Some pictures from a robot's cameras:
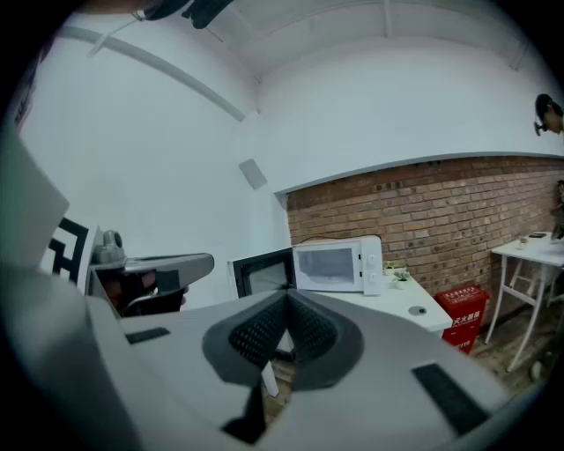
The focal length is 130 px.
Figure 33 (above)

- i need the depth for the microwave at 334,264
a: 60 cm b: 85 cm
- b
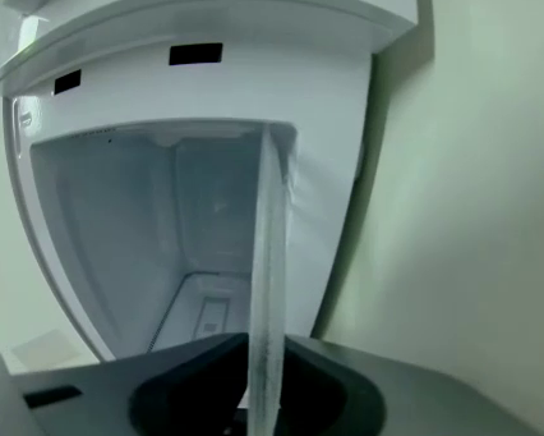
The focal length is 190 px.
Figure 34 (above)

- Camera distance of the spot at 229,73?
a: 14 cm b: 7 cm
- b
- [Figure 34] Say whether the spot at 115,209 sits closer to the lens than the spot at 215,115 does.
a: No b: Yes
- a
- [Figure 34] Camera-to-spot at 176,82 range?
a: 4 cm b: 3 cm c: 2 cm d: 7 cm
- d
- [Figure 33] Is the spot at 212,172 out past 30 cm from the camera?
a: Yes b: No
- a
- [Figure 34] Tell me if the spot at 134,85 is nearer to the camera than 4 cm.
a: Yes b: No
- b
